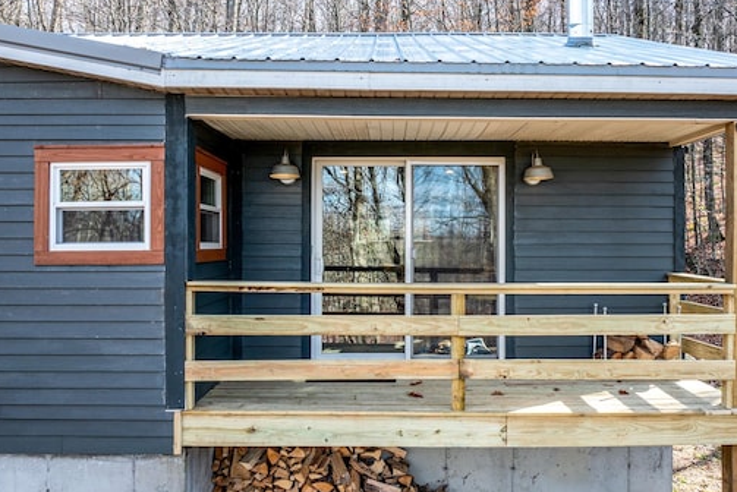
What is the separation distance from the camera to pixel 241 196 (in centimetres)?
514

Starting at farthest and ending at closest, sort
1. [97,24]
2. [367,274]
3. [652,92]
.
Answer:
[97,24], [367,274], [652,92]

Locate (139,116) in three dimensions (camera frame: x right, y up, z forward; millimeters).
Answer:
(-1608, 911, 3808)

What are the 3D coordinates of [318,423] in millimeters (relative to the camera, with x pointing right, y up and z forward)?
(-346, -1253, 3637)

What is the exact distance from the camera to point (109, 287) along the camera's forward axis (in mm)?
3755

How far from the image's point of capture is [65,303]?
3776 mm

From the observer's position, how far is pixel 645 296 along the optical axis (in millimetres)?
5034

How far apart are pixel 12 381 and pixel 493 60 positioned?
409 cm

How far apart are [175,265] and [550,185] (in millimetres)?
3471

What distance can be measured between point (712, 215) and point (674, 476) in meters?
8.65

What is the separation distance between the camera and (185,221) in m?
3.73

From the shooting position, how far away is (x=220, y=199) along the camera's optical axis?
471cm

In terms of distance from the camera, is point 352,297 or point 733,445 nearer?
point 733,445

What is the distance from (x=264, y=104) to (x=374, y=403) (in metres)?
2.34

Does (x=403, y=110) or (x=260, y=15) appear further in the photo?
(x=260, y=15)

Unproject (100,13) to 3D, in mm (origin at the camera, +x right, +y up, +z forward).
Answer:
(-6768, 5864, 13814)

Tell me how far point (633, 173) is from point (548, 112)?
186cm

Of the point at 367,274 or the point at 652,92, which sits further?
the point at 367,274

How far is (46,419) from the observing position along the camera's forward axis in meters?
3.77

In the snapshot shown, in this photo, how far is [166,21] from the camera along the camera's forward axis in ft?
45.8

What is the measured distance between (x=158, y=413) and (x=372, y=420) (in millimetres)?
1509

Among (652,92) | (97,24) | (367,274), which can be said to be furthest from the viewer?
(97,24)

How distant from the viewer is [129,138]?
12.5 feet
